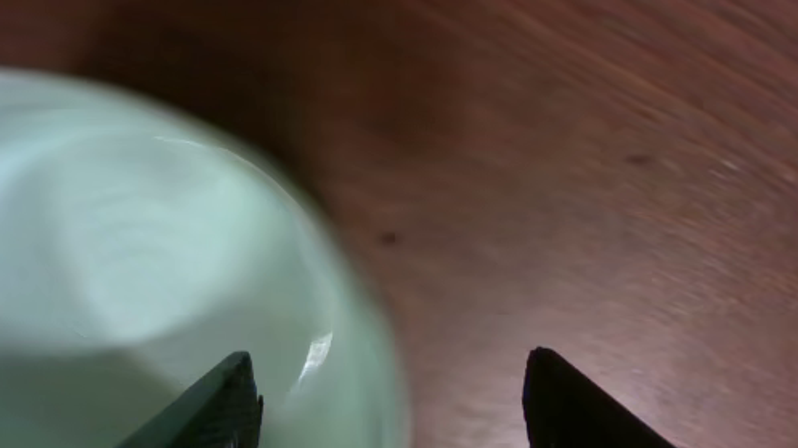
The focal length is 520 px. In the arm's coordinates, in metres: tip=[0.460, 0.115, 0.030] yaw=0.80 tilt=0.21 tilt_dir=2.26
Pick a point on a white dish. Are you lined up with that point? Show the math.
White dish: pixel (108, 249)
Where the gripper would land: (389, 287)
Error right in the image ~ -0.068 m
Error up in the image ~ 0.010 m
Image right, in the arm's axes = (cos(yaw), sin(yaw)) = (cos(0.80), sin(0.80)) = (0.697, 0.717)
Image up, in the arm's axes = (-sin(yaw), cos(yaw)) = (-0.717, 0.697)
Move = error right * image right + error up * image up = -0.068 * (0.697, 0.717) + 0.010 * (-0.717, 0.697) = (-0.055, -0.042) m
Target = tip + move = (0.460, 0.115) + (-0.055, -0.042) = (0.405, 0.073) m
Length of the move = sqrt((-0.055)**2 + (-0.042)**2) = 0.069 m
Lined up (within 0.02 m)? 0.069 >= 0.02, so no
